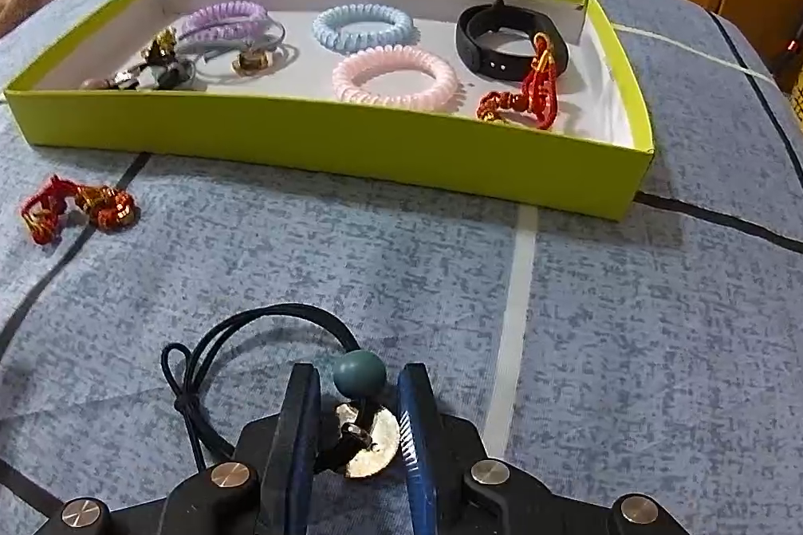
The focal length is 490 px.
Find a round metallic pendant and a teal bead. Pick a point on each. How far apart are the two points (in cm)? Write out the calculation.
Round metallic pendant: at (377, 458), depth: about 11.1 cm
Teal bead: at (359, 371), depth: about 11.7 cm
Offset in the image plane: about 2.1 cm
Depth offset = 11.7 - 11.1 = 0.6 cm
Total distance = sqrt(offset in the image plane^2 + depth offset^2) = sqrt(2.1^2 + 0.6^2) = 2.2 cm
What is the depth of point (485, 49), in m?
0.205
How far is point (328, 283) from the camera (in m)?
0.150
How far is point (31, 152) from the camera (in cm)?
20.2
